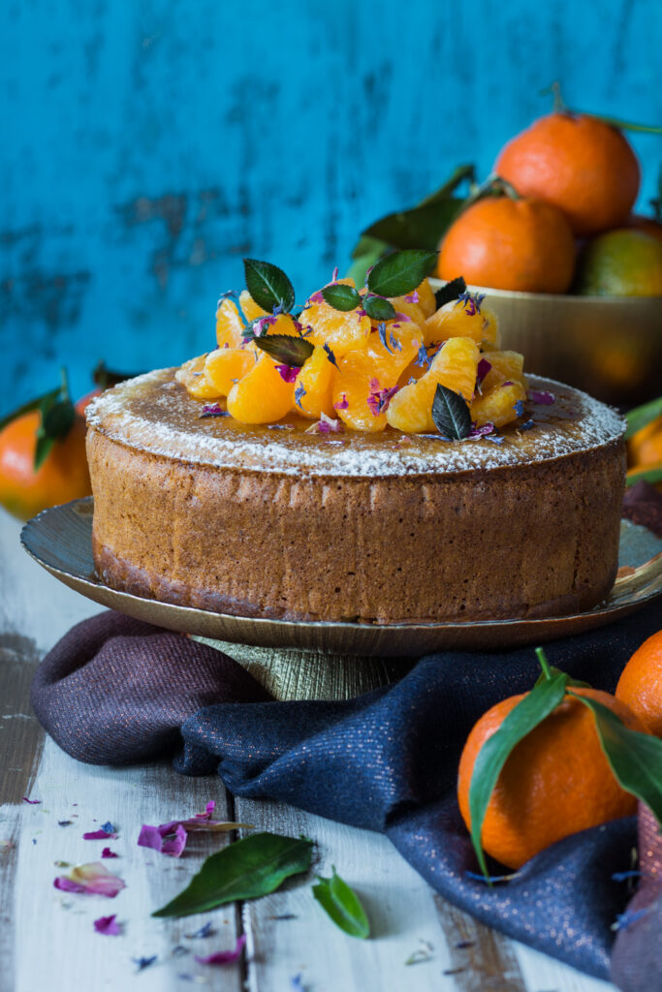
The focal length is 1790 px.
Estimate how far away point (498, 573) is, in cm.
72.2
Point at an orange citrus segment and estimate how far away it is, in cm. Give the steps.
Pixel: (425, 387)
Endpoints: (395, 426), (476, 343)
Span in pixels = √((476 - 395)² + (426 - 343)²) = 116 px
True span ≈ 4.7 cm
Distance = focal length × true span / span in pixels = 1790 × 4.7 / 116 = 72.5 cm
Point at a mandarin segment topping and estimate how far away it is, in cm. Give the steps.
Pixel: (361, 355)
Endpoints: (184, 363), (521, 357)
Span in pixels = √((521 - 184)² + (363 - 357)²) = 337 px
True span ≈ 13.8 cm
Distance = focal length × true span / span in pixels = 1790 × 13.8 / 337 = 73.3 cm
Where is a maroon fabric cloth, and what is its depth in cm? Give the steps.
Pixel: (130, 689)
Endpoints: (31, 700), (251, 676)
Span in pixels = √((251 - 31)² + (700 - 676)²) = 221 px
True span ≈ 9.1 cm
Distance = focal length × true span / span in pixels = 1790 × 9.1 / 221 = 73.7 cm
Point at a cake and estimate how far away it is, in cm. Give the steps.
Pixel: (358, 464)
Endpoints: (87, 449), (623, 477)
Span in pixels = √((623 - 87)² + (477 - 449)²) = 537 px
True span ≈ 21.8 cm
Distance = focal length × true span / span in pixels = 1790 × 21.8 / 537 = 72.7 cm
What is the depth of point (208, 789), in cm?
70.2
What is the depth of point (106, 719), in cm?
70.9
